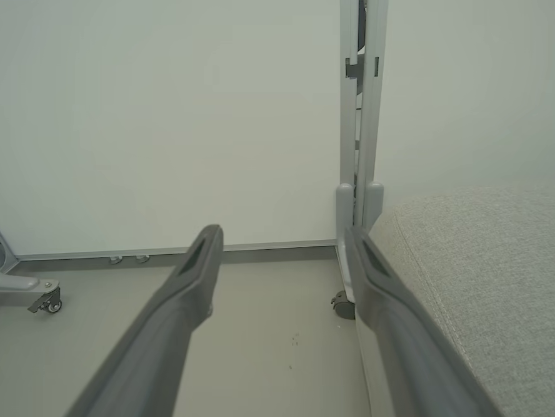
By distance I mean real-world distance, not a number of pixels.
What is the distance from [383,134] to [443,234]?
0.368m

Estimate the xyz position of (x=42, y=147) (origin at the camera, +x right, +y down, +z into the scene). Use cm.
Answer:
(-55.4, -14.4, 69.7)

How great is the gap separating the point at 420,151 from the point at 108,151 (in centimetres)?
70.4

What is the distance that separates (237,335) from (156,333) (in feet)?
2.094

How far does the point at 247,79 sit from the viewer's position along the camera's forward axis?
615 mm

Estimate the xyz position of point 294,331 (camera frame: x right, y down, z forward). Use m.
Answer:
(0.035, 0.262, 0.650)

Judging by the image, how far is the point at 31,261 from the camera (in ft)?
2.973

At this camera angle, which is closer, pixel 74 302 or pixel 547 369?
pixel 547 369

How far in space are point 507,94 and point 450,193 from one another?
1.165 ft

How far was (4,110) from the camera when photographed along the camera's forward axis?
656mm

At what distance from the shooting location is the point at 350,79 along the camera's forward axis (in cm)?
61.0

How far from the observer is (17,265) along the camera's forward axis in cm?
89.5

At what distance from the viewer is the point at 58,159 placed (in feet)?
2.331

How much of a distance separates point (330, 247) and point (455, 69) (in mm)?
515

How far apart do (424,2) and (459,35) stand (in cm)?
9.0

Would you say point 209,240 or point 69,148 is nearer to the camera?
point 209,240

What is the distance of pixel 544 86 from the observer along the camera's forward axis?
593mm

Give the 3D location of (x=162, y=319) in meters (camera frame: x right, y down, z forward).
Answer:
(-0.028, 0.027, 0.073)

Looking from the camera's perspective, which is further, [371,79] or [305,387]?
[371,79]

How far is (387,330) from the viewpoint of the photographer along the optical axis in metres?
0.074

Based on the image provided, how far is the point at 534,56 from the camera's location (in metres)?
0.568

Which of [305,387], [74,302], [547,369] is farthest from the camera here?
[74,302]

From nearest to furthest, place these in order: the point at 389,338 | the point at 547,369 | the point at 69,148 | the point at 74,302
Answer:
the point at 389,338 < the point at 547,369 < the point at 69,148 < the point at 74,302
